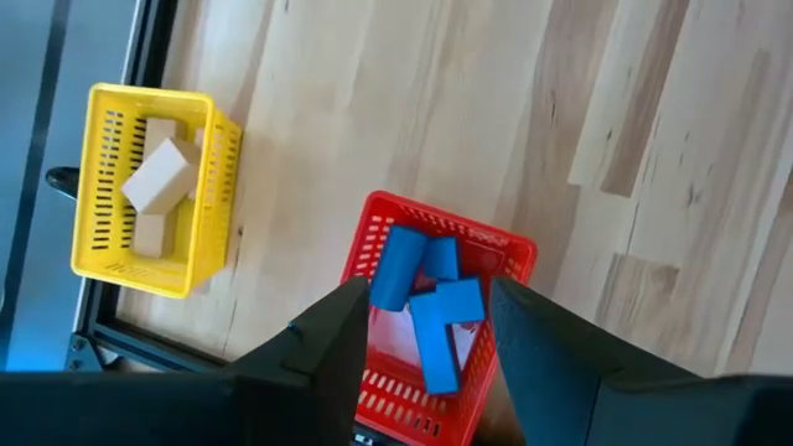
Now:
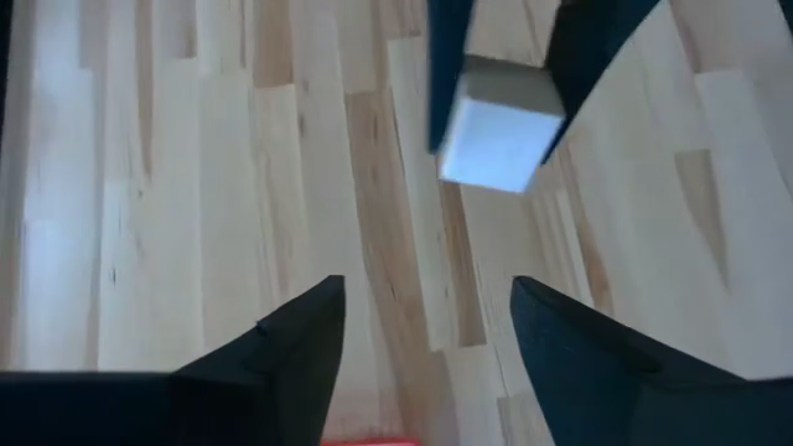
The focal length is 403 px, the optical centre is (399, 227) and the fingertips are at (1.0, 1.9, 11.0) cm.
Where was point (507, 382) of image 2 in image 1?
[633, 241]
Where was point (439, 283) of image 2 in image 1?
[607, 120]
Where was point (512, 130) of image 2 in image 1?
out of view
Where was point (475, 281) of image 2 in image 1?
[648, 133]
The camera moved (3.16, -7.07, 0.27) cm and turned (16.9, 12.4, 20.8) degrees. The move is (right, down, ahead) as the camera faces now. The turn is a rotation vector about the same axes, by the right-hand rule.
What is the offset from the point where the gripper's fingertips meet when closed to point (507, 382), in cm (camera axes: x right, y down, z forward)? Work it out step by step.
Same point in image 1: (633, 241)
Lens distortion: small
With the camera's turn undone = (633, 241) rotated by (-16.9, -12.4, -20.8) degrees = (544, 290)
Parallax in y = 290 - 382 = -92 px
Pixels from centre = 290 - 227 = 63 px
Depth = (focal length × move down - pixels from centre × move ahead) / parallax = (403 × (-7.07) - 63 × 0.27) / (-92) = (-2849.21 - 17.01) / (-92) = -2866.22 / (-92) = 31.2 cm
Right of the camera = (x - centre x) × depth / focal length = (507 - 399) × 31.2 / 403 = 8.4 cm
Down from the camera = (y - centre y) × depth / focal length = (382 - 227) × 31.2 / 403 = 12.0 cm
From the fingertips = (right, down, depth) - fingertips = (8.4, 12.0, 31.2) - (1.0, 1.9, 11.0) = (7.4, 10.1, 20.2) cm
If I closed now, would that point be between the fingertips? no
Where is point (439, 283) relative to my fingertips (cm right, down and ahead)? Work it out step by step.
Same point in image 1: (607, 120)
Lens distortion: small
With the camera's turn undone = (607, 120) rotated by (-16.9, -12.4, -20.8) degrees = (476, 199)
Parallax in y = 199 - 283 = -84 px
Pixels from centre = 199 - 227 = -28 px
Depth = (focal length × move down - pixels from centre × move ahead) / parallax = (403 × (-7.07) - (-28) × 0.27) / (-84) = (-2849.21 - (-7.56)) / (-84) = -2841.65 / (-84) = 33.8 cm
Right of the camera = (x - centre x) × depth / focal length = (439 - 399) × 33.8 / 403 = 3.4 cm
Down from the camera = (y - centre y) × depth / focal length = (283 - 227) × 33.8 / 403 = 4.7 cm
From the fingertips = (right, down, depth) - fingertips = (3.4, 4.7, 33.8) - (1.0, 1.9, 11.0) = (2.4, 2.8, 22.8) cm
If I closed now, would that point be between the fingertips? no
